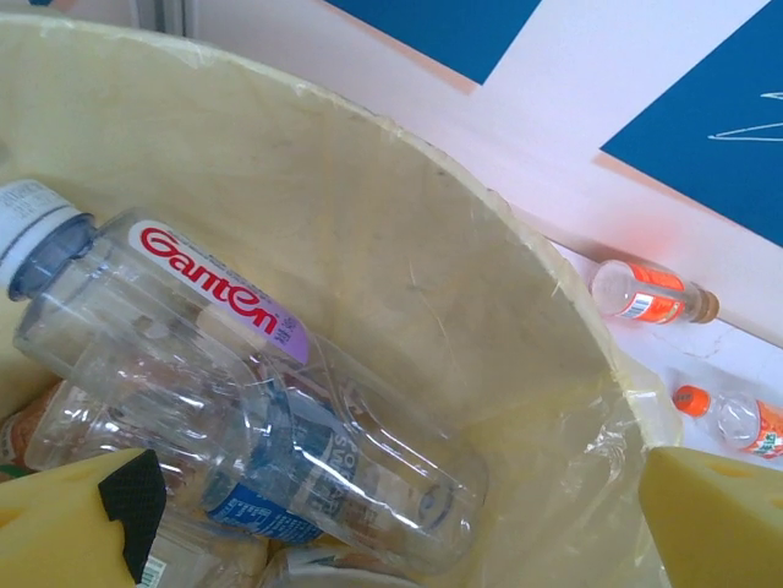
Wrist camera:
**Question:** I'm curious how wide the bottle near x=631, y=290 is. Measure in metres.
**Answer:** About 0.054 metres.

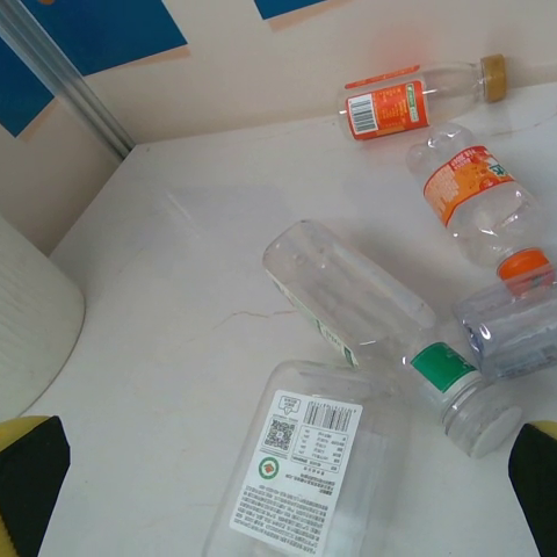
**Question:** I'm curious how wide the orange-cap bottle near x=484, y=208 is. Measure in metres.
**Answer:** About 0.056 metres.

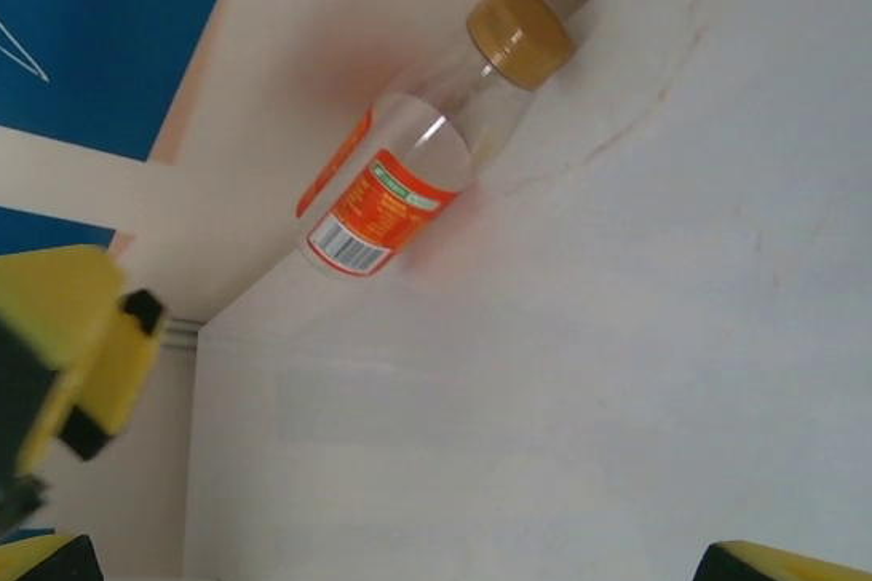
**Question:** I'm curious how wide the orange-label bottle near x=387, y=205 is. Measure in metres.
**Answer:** About 0.039 metres.

